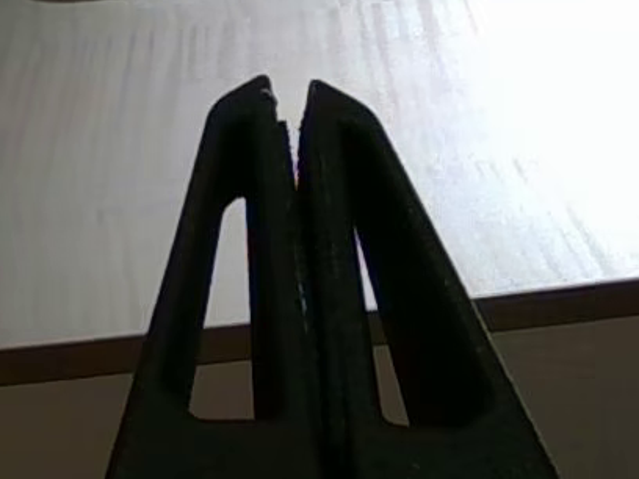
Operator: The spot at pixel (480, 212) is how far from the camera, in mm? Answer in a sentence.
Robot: From the lens, the spot at pixel (480, 212) is about 396 mm away.
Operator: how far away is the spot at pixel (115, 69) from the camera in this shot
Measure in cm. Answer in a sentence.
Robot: The camera is separated from the spot at pixel (115, 69) by 47.4 cm.
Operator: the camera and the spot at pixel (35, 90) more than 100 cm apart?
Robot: No
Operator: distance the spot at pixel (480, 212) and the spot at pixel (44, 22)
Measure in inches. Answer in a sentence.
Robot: distance from the spot at pixel (480, 212) to the spot at pixel (44, 22) is roughly 9.9 in
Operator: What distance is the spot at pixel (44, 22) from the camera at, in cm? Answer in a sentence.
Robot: The distance from the camera to the spot at pixel (44, 22) is 50.8 cm.
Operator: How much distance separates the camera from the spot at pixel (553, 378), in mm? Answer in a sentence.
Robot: In this image, the depth of the spot at pixel (553, 378) is roughly 398 mm.
